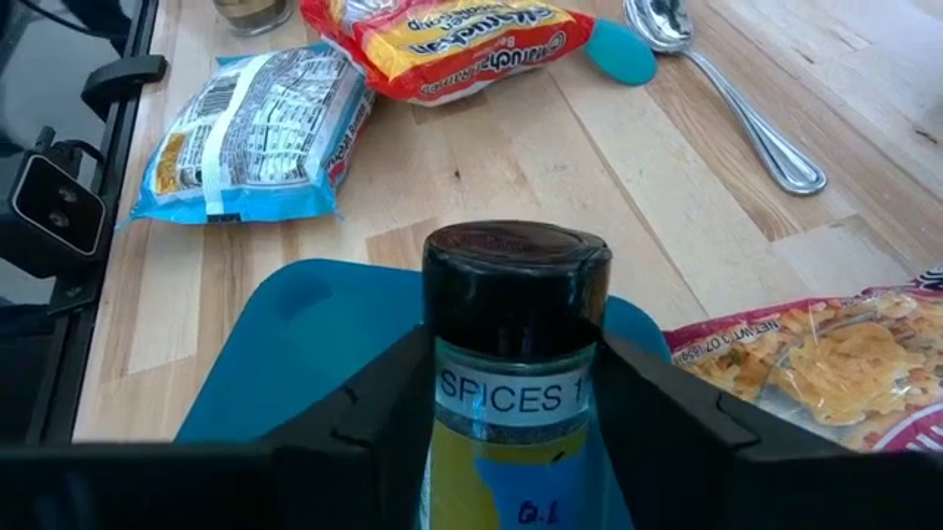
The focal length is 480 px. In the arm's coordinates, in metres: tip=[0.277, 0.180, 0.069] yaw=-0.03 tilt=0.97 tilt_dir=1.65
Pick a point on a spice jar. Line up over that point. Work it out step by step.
Spice jar: pixel (516, 331)
Where the gripper would land: (518, 348)
Error right in the image: about 0.001 m
Error up in the image: about -0.006 m, after correcting for the viewing angle (in raw pixels, the point is above the landing spot)
Image right, in the arm's axes = (cos(yaw), sin(yaw)) = (cos(-0.03), sin(-0.03)) = (1.000, -0.030)
Image up, in the arm's axes = (-sin(yaw), cos(yaw)) = (0.030, 1.000)
Move = error right * image right + error up * image up = 0.001 * (1.000, -0.030) + (-0.006) * (0.030, 1.000) = (0.001, -0.006) m
New position = tip + move = (0.277, 0.180) + (0.001, -0.006) = (0.278, 0.174) m
Length of the move = sqrt(0.001^2 + (-0.006)^2) = 0.006 m
Already lined up (within 0.02 m)? 0.006 < 0.02, so yes
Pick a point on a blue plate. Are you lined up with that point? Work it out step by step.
Blue plate: pixel (295, 331)
Where the gripper would land: (518, 348)
Error right in the image: about -0.104 m
Error up in the image: about 0.051 m
Image right, in the arm's axes = (cos(yaw), sin(yaw)) = (cos(-0.03), sin(-0.03)) = (1.000, -0.030)
Image up, in the arm's axes = (-sin(yaw), cos(yaw)) = (0.030, 1.000)
Move = error right * image right + error up * image up = -0.104 * (1.000, -0.030) + 0.051 * (0.030, 1.000) = (-0.102, 0.054) m
New position = tip + move = (0.277, 0.180) + (-0.102, 0.054) = (0.175, 0.234) m
Length of the move = sqrt((-0.102)^2 + 0.054^2) = 0.115 m
Lined up (within 0.02 m)? 0.115 >= 0.02, so no
